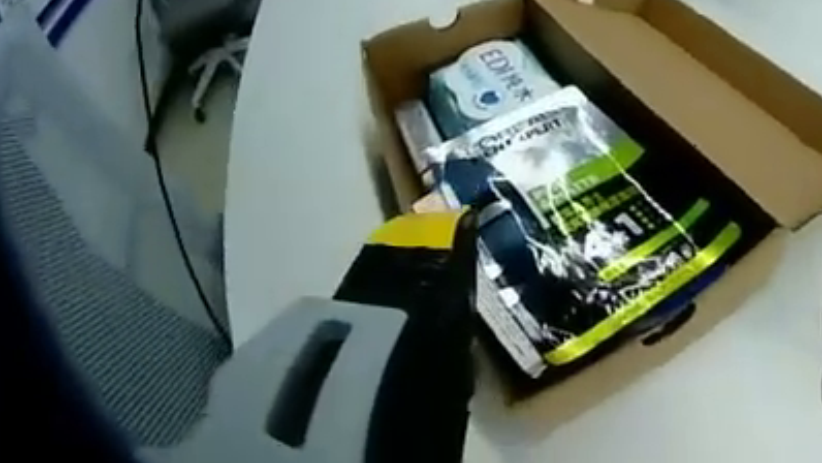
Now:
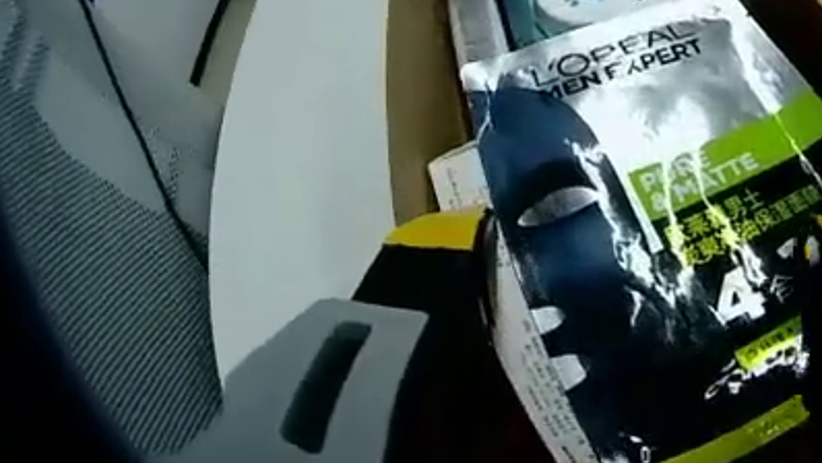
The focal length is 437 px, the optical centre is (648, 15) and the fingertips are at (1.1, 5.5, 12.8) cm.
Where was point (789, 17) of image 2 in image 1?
[615, 99]
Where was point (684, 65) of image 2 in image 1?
[551, 133]
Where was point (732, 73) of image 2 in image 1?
[579, 135]
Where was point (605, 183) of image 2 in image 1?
[513, 198]
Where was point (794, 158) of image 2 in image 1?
[619, 174]
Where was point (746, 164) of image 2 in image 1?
[591, 180]
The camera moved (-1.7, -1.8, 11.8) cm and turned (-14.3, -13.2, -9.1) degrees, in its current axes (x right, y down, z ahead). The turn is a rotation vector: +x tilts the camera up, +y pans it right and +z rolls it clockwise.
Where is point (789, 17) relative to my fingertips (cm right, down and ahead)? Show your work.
In image 1: (615, 99)
Lens distortion: too large to triangulate
Depth: about 17.2 cm
Right of the camera: about 5.8 cm
Down from the camera: about 0.1 cm
Offset = (right, down, depth) - fingertips = (5.8, 0.1, 17.2) - (1.1, 5.5, 12.8) = (4.7, -5.4, 4.4) cm
Between the fingers? no
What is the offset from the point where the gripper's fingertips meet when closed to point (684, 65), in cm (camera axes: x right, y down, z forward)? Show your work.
In image 1: (551, 133)
Lens distortion: too large to triangulate
Depth: about 16.1 cm
Right of the camera = (x - centre x) * depth / focal length = (684 - 648) * 16.1 / 437 = 1.3 cm
Down from the camera = (y - centre y) * depth / focal length = (65 - 15) * 16.1 / 437 = 1.8 cm
Offset = (right, down, depth) - fingertips = (1.3, 1.8, 16.1) - (1.1, 5.5, 12.8) = (0.2, -3.7, 3.3) cm
Between the fingers? no
